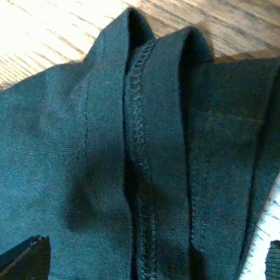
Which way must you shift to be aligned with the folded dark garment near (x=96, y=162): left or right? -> It's left for the folded dark garment near (x=96, y=162).
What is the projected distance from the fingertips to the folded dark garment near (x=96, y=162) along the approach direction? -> I'd say 2.7 centimeters.
